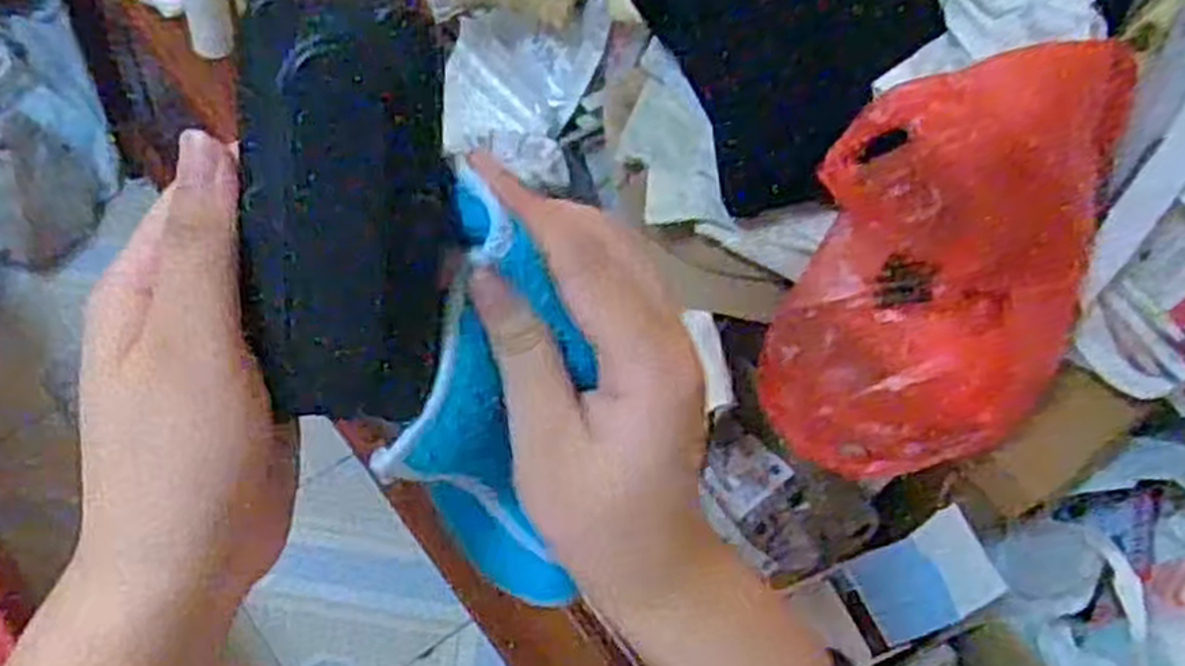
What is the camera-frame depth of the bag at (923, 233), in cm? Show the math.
Opposite edges: (1017, 48), (873, 481)
Actual span parallel to the image plane ≈ 29.7 cm
Apparent span = √((1017 - 873)² + (481 - 48)²) = 456 px
Focal length ≈ 1010 px
Distance from the camera = focal length · actual span / apparent span = 1010 · 29.7 / 456 = 65.8 cm
